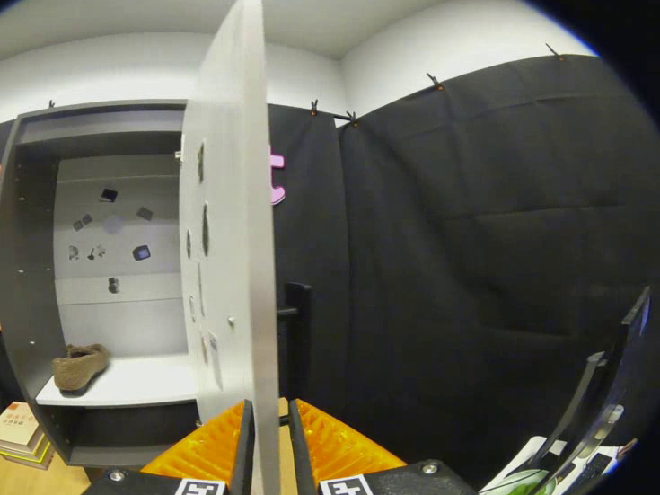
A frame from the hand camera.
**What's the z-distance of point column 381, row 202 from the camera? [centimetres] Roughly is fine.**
Approx. 103 cm.

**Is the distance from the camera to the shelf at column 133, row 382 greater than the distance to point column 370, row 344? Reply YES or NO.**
NO.

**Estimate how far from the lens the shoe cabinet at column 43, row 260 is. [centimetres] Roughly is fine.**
Approx. 41 cm.

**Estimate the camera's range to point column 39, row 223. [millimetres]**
Approx. 389 mm.

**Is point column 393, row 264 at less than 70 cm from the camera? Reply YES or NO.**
NO.

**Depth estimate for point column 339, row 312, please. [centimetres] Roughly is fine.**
Approx. 107 cm.

